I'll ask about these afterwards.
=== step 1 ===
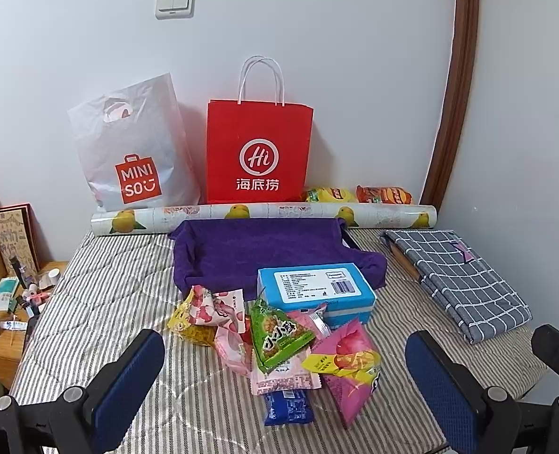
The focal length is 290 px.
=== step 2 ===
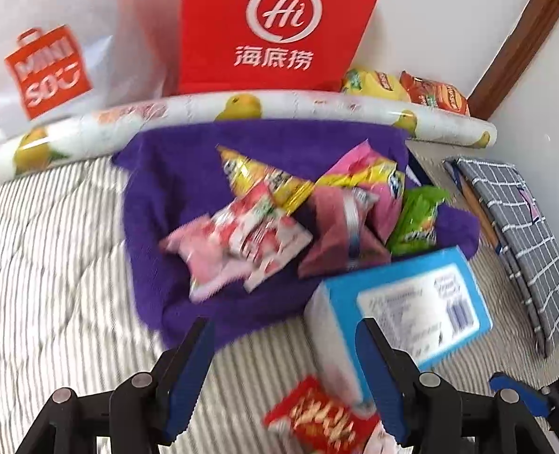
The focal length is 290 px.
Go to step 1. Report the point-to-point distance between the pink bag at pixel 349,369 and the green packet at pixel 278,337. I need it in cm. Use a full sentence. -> The straight-line distance between the pink bag at pixel 349,369 and the green packet at pixel 278,337 is 8.5cm.
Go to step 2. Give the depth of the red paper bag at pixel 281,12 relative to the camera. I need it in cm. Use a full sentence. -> The camera is separated from the red paper bag at pixel 281,12 by 26.1cm.
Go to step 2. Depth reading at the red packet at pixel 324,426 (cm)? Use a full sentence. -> The red packet at pixel 324,426 is at a depth of 16.3cm.
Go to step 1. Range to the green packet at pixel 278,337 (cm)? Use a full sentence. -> The green packet at pixel 278,337 has a depth from the camera of 29.8cm.
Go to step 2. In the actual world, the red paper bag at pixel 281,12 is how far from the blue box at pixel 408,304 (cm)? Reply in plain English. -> Straight-line distance, the red paper bag at pixel 281,12 to the blue box at pixel 408,304: 32.2cm.
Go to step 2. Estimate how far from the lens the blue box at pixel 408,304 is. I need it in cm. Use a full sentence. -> The depth of the blue box at pixel 408,304 is 19.6cm.
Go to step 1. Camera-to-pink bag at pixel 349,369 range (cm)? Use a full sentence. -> The scene depth at the pink bag at pixel 349,369 is 27.6cm.
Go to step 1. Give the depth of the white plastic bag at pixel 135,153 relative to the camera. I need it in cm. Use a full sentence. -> The white plastic bag at pixel 135,153 lies at roughly 52.3cm from the camera.
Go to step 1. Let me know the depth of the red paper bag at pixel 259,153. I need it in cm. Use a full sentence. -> The red paper bag at pixel 259,153 lies at roughly 61.7cm from the camera.
